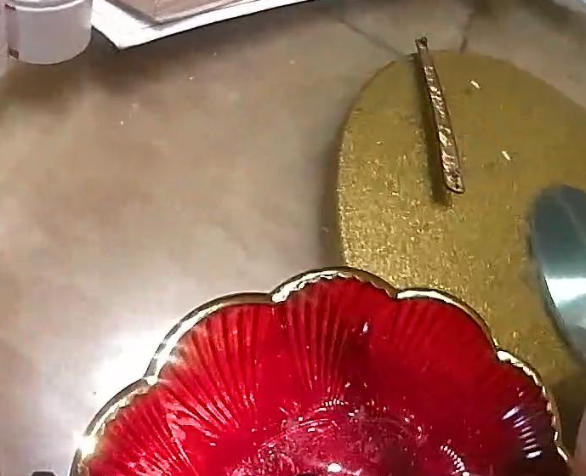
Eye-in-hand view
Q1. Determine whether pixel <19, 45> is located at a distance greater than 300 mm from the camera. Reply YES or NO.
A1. NO.

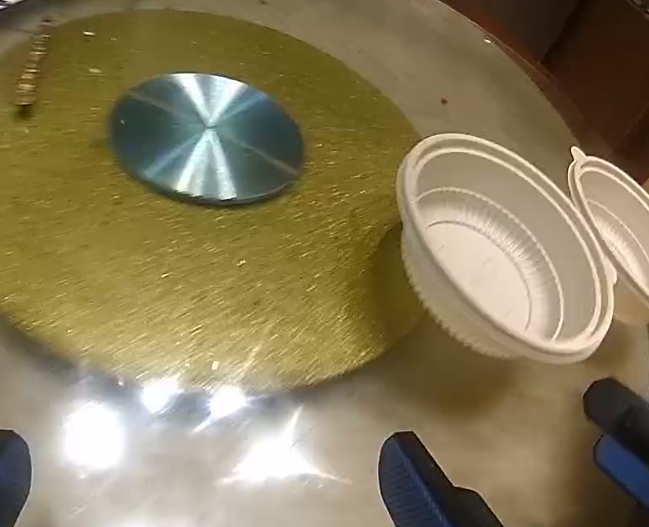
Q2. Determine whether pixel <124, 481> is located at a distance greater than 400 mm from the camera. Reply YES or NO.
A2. NO.

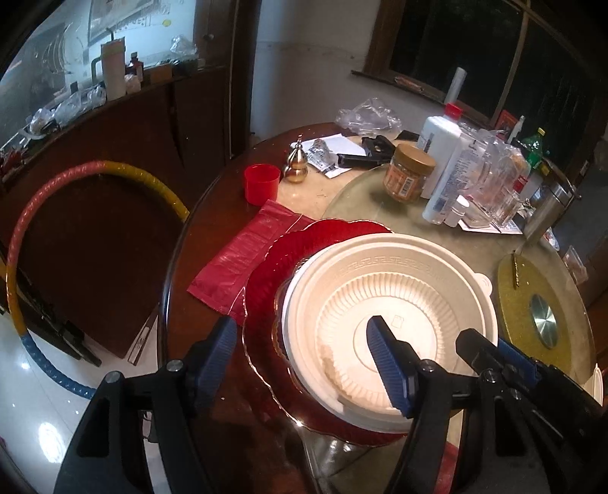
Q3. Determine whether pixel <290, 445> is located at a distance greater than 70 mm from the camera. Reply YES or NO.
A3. YES.

